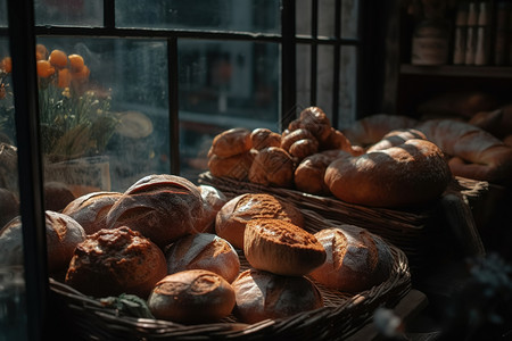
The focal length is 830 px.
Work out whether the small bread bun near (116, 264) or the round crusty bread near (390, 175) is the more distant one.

The round crusty bread

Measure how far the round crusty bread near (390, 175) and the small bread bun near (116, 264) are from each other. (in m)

0.583 m

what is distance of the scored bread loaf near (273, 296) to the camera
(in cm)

128.6 cm

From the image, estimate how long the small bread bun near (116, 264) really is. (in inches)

5.8 in

